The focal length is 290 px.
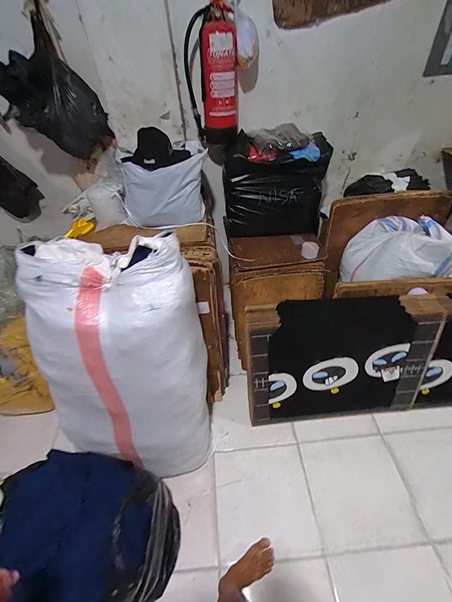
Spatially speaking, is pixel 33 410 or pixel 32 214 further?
pixel 32 214

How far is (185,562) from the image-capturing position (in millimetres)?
1085

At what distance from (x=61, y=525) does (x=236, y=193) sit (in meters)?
1.444

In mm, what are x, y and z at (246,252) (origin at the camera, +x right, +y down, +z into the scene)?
(111, -264, 1574)

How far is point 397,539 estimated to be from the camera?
108.7cm

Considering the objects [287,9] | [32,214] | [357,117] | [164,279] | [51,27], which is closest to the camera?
[164,279]

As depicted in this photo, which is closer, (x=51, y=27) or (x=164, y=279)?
(x=164, y=279)

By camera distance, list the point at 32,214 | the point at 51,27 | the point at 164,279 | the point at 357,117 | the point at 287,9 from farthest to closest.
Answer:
1. the point at 32,214
2. the point at 357,117
3. the point at 287,9
4. the point at 51,27
5. the point at 164,279

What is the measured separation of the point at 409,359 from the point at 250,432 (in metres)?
0.818

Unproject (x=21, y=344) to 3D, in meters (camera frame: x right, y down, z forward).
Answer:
(-1.044, 0.223, 1.467)

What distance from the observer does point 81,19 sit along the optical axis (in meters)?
1.054

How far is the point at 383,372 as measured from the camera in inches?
51.28

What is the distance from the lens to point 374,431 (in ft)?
4.632

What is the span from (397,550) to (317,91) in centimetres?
202.6

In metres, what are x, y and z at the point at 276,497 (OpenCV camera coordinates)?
(0.211, 0.826, 1.209)

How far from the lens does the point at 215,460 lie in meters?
1.345

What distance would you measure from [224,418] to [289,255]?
92.9 cm

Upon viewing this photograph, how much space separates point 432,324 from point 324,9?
142.7cm

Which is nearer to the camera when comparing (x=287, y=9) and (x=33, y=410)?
(x=287, y=9)

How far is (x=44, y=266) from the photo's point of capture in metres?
0.854

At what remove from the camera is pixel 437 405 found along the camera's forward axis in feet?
4.746

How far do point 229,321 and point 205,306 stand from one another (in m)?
0.764

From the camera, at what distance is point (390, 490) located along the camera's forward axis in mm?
1195
